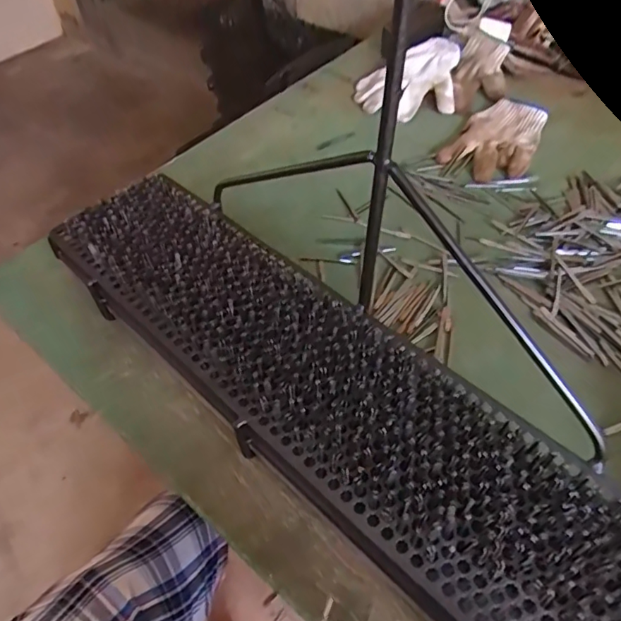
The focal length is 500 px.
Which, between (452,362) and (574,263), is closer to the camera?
(452,362)

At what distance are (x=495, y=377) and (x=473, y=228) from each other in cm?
21.5

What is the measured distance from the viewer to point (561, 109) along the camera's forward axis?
0.770 meters

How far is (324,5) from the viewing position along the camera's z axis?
129.5cm

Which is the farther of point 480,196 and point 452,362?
point 480,196

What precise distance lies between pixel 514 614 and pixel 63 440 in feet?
3.485

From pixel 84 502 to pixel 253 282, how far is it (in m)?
0.802

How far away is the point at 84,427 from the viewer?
44.42 inches

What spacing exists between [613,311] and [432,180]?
275mm

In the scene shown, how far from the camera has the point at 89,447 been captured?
110.8 centimetres

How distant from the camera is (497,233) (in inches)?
23.58

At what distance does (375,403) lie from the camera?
0.375m

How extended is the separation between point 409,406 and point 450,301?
7.56 inches

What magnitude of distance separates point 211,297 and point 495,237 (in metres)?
0.352

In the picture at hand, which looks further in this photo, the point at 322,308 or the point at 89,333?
the point at 89,333

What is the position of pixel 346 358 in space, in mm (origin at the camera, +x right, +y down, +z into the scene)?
(28, 38, 395)

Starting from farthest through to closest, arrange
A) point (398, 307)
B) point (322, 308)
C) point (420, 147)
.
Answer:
point (420, 147)
point (398, 307)
point (322, 308)

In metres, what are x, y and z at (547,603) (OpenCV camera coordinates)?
(0.142, 0.176, 0.300)

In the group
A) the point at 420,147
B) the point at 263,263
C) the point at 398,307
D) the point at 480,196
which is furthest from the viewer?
the point at 420,147

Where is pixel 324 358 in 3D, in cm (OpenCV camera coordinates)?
(1.1, 3.8, 39.5)

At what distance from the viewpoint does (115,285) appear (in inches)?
18.53

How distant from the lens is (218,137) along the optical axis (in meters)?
0.740

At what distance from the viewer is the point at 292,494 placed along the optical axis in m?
0.406
